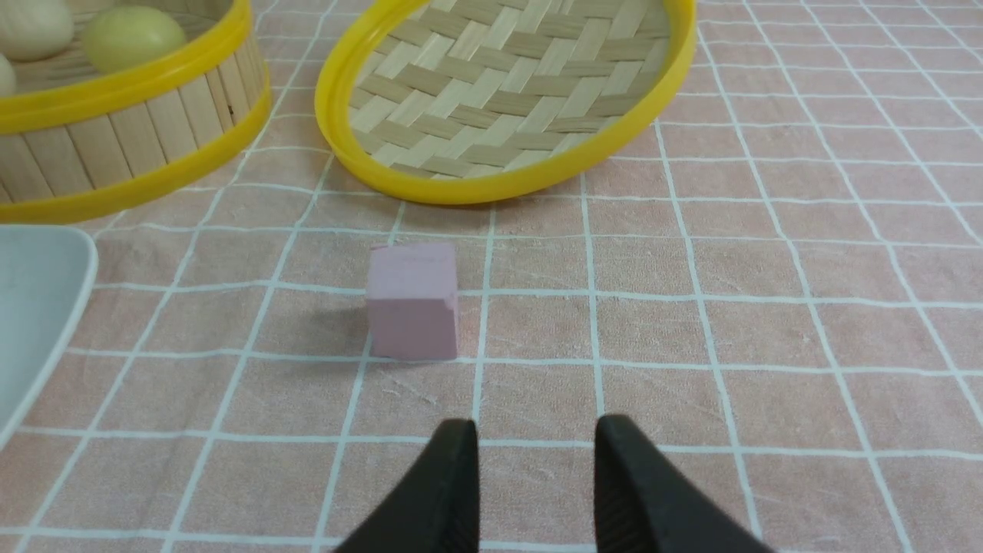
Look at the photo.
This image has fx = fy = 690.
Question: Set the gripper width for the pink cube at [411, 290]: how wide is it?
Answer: 3.4cm

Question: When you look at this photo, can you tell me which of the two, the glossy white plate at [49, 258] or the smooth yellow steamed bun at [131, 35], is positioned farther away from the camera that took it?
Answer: the smooth yellow steamed bun

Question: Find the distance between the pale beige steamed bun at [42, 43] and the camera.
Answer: 45.2cm

